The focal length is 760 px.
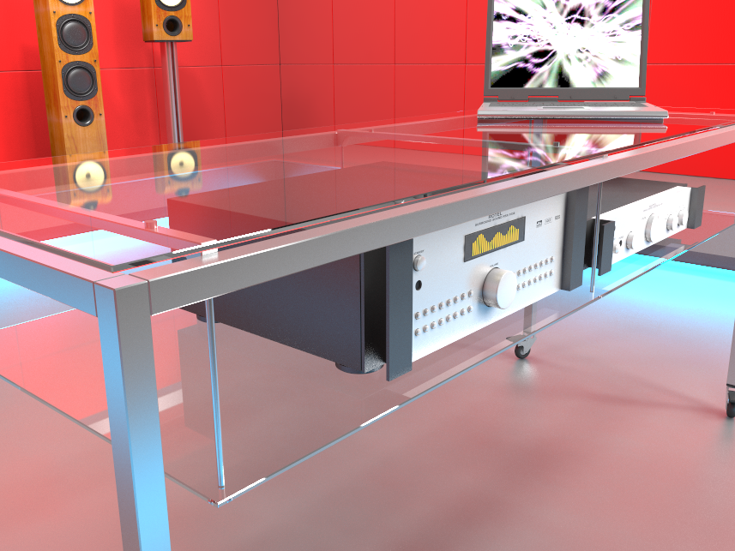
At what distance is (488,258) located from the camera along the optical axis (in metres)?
0.90

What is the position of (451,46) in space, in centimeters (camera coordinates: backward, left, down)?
(-422, -47, -127)

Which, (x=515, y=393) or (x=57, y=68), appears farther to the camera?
(x=57, y=68)

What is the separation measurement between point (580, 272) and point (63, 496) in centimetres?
106

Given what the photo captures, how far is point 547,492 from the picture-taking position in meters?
1.47

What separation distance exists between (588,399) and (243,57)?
373 cm

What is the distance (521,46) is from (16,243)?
1.32 m

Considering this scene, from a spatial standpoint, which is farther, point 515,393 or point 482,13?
point 482,13

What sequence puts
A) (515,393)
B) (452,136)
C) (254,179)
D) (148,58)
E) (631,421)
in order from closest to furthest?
(254,179), (452,136), (631,421), (515,393), (148,58)

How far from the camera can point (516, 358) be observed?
2.11 meters

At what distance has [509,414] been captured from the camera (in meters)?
1.79

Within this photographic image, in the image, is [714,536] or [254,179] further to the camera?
[714,536]

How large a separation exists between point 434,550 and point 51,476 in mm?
789

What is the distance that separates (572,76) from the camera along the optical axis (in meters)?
1.64

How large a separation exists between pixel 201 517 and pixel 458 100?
3310 mm

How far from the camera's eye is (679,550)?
1301 mm

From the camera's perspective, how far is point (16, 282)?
1.87ft

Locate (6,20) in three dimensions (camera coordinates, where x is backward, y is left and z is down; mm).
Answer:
(-3733, 1796, -1267)

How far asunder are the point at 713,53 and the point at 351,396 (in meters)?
3.20

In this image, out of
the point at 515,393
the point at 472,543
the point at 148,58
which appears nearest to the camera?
the point at 472,543

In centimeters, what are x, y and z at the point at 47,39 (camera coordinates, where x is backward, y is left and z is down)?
(-348, 148, -109)

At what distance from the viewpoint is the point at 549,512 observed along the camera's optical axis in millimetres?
1409

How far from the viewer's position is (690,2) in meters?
3.37
